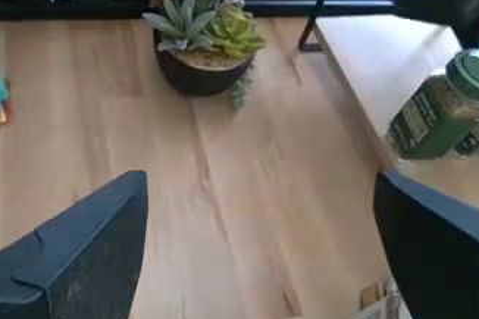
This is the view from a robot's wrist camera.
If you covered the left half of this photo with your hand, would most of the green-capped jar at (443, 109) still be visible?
yes
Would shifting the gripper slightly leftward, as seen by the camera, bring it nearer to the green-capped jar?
no
